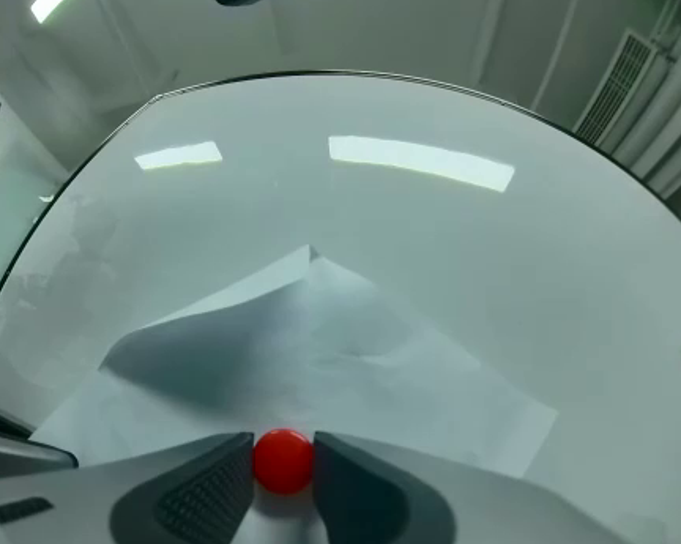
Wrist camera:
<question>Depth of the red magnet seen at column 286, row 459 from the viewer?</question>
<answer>Maybe 3.4 inches.</answer>
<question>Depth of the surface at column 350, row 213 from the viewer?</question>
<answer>Maybe 6.2 inches.</answer>
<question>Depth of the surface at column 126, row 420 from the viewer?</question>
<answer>Maybe 3.4 inches.</answer>
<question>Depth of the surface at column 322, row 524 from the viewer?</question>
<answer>Maybe 2.7 inches.</answer>
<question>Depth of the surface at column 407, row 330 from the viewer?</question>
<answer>Maybe 4.7 inches.</answer>
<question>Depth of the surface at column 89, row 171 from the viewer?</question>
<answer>Maybe 9.1 inches.</answer>
